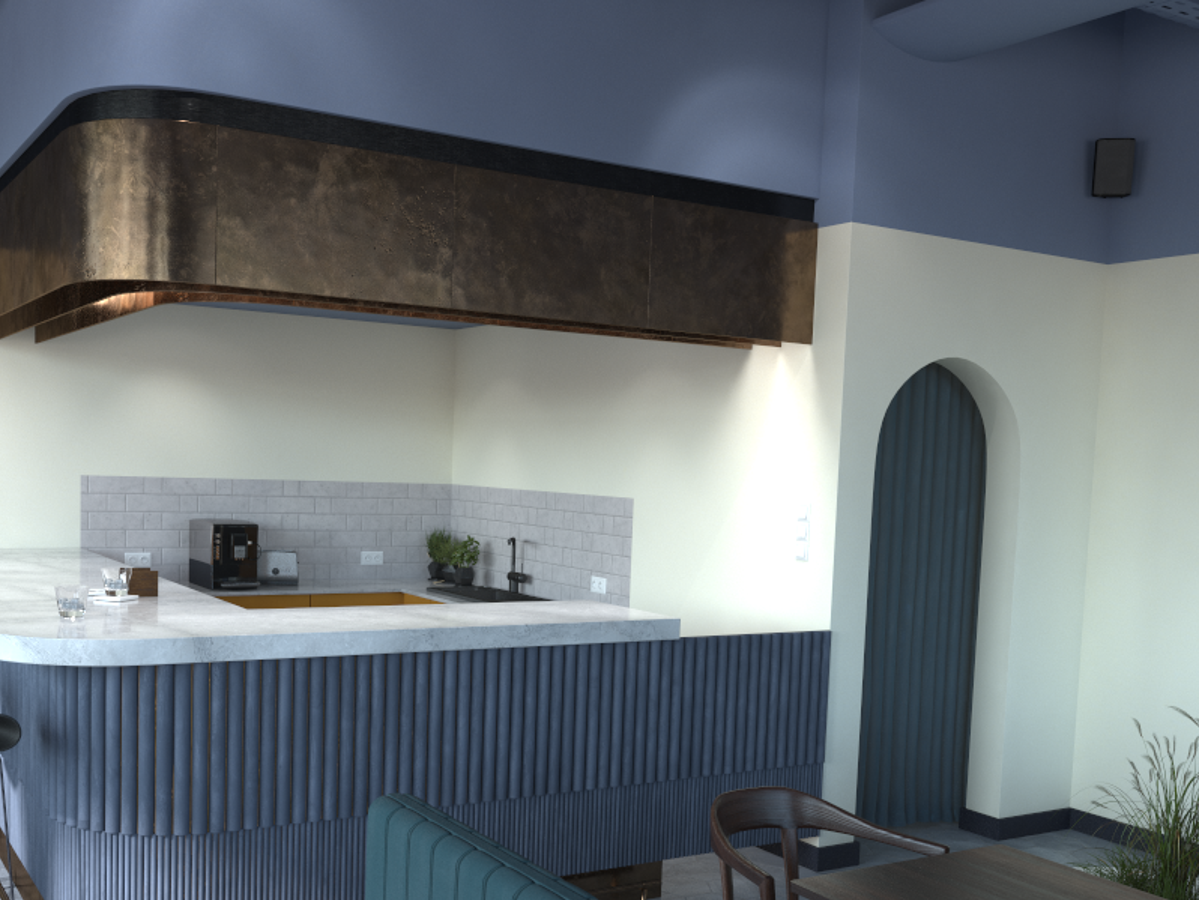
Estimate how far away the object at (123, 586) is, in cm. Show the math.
Endpoints: (90, 591), (158, 591)
Physical size ≈ 25.9 cm
Apparent size = 158 − 90 = 68 px
Focal length ≈ 1330 px
Depth = focal length × physical size / apparent size = 1330 × 25.9 / 68 = 506.6 cm
